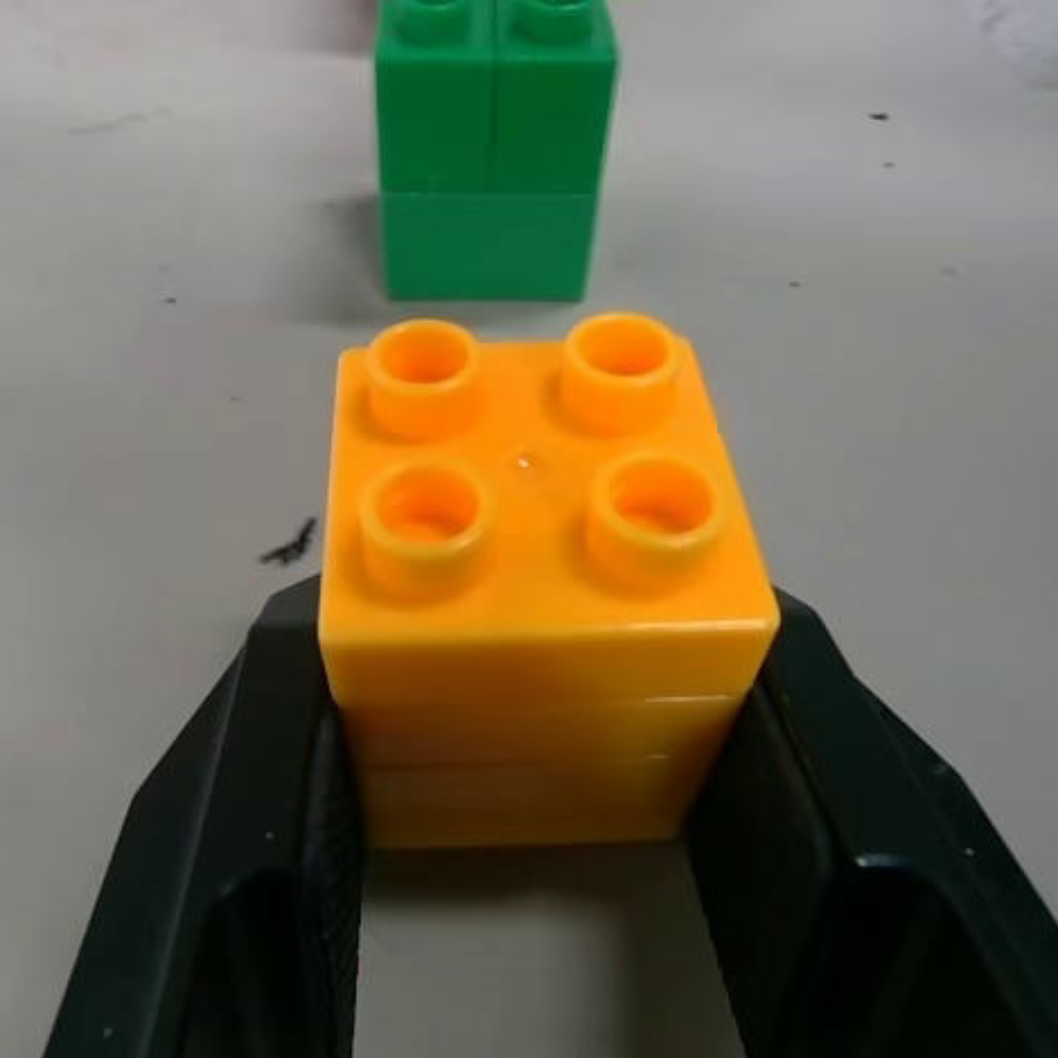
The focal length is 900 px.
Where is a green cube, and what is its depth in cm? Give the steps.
Location: (486, 247)
Edge pixels: (382, 245), (589, 245)
Size in the image = 589 - 382 = 207 px
True size ≈ 3.0 cm
Distance = focal length · true size / size in the image = 900 · 3.0 / 207 = 13.0 cm
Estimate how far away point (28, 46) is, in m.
0.178
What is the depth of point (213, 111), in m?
0.163
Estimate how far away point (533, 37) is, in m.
0.114
